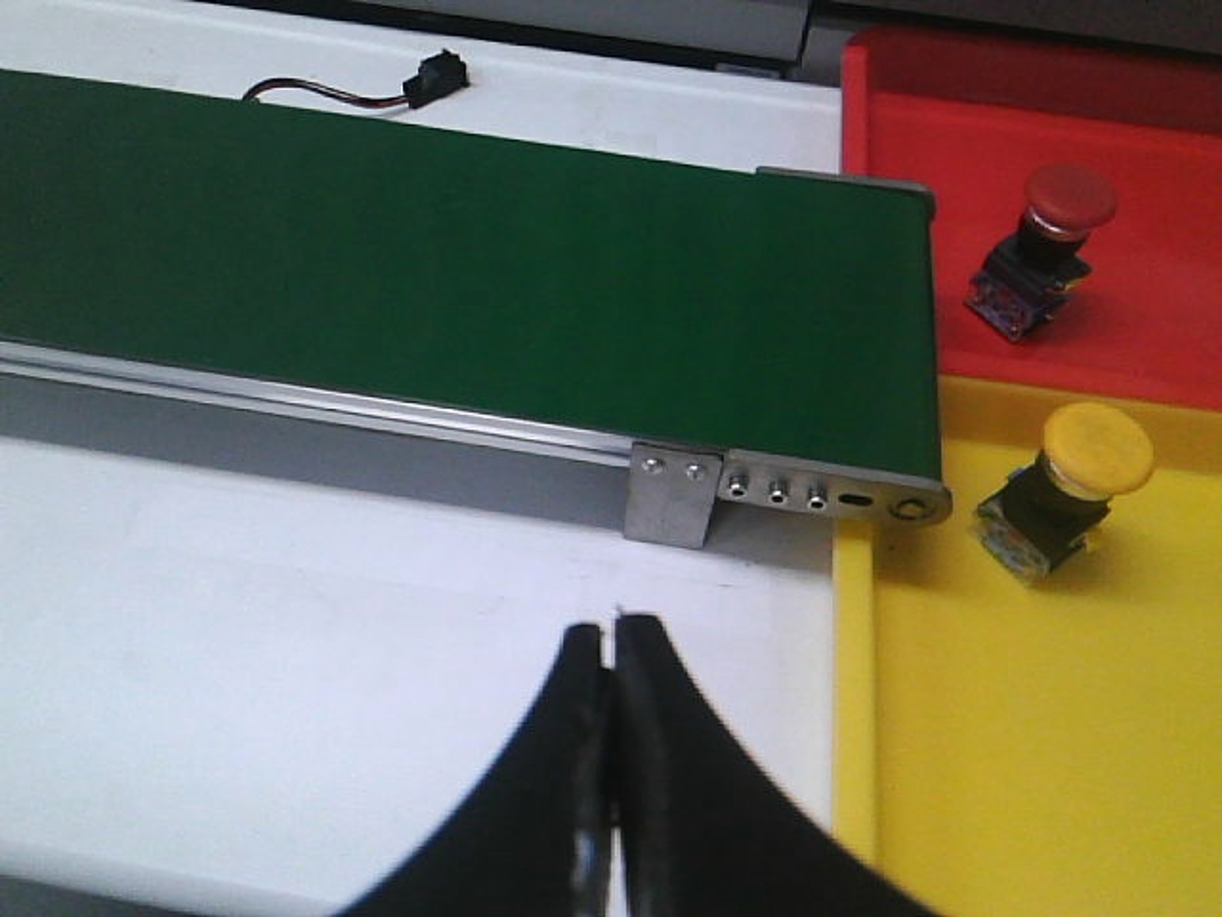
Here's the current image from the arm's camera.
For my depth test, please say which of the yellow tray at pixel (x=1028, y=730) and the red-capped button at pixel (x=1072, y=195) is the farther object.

The red-capped button

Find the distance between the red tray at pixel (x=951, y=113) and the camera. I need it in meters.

Around 0.552m

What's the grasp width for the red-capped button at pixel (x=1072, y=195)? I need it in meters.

Around 0.036m

